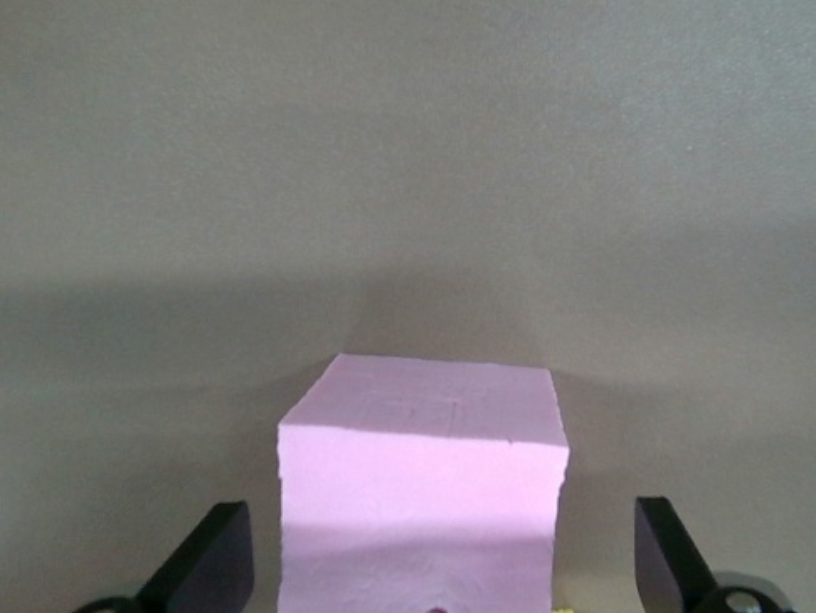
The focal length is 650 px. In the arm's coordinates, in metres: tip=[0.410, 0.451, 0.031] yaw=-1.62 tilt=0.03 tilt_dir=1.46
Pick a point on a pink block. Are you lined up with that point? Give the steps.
Pink block: pixel (423, 533)
Going straight down, the gripper lands at: (443, 511)
Gap right in the picture ≈ -0.002 m
Gap up in the picture ≈ 0.009 m (measured parallel to the ground, though from here the point appears below the landing spot)
Picture right, in the arm's axes = (cos(yaw), sin(yaw)) = (cos(-1.62), sin(-1.62)) = (-0.049, -0.999)
Picture up, in the arm's axes = (-sin(yaw), cos(yaw)) = (0.999, -0.049)
Move = gap right × picture right + gap up × picture up = -0.002 × (-0.049, -0.999) + 0.009 × (0.999, -0.049) = (0.009, 0.002) m
New position = tip + move = (0.410, 0.451) + (0.009, 0.002) = (0.419, 0.453) m
Length of the move = √(0.009² + 0.002²) = 0.009 m
Lined up (within 0.02 m)? 0.009 < 0.02, so yes
